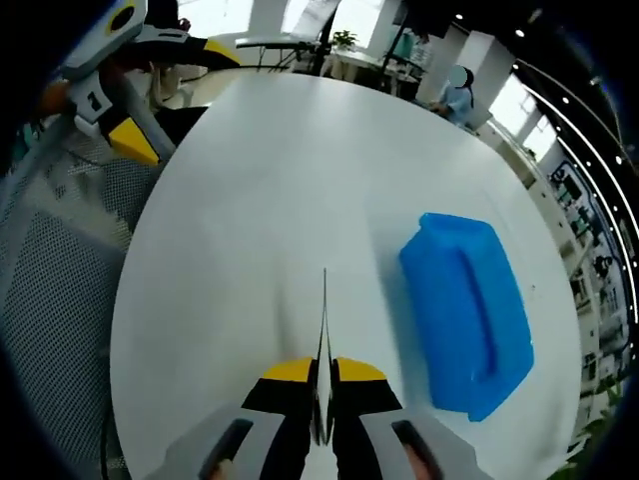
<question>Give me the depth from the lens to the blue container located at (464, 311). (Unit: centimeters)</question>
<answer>18.0 centimeters</answer>
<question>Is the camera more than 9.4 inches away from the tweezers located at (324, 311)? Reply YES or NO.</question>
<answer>NO</answer>
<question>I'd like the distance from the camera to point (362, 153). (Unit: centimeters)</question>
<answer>27.6 centimeters</answer>
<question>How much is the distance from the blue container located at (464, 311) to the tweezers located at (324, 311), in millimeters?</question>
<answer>151 millimeters</answer>
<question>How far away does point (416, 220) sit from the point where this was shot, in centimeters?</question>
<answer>23.1 centimeters</answer>
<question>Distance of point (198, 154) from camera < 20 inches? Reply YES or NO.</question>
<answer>YES</answer>
